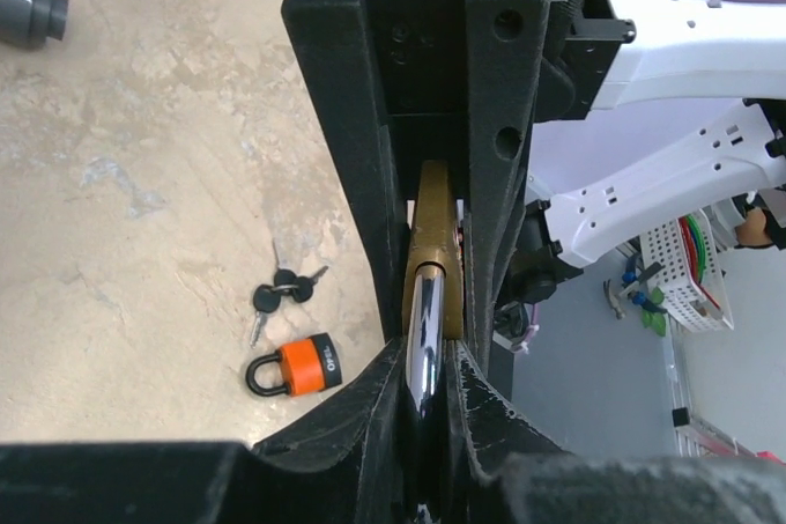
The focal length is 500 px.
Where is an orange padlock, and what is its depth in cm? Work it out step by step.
Position in the image: (308, 361)
Edges: (248, 383), (336, 357)
Size in the image = √((336 - 248)² + (383 - 357)²) = 92 px
Physical size ≈ 7.0 cm
Distance from the camera = focal length × physical size / size in the image = 500 × 7.0 / 92 = 38.0 cm
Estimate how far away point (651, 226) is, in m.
0.453
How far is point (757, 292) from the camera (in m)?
2.607
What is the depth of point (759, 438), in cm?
226.3
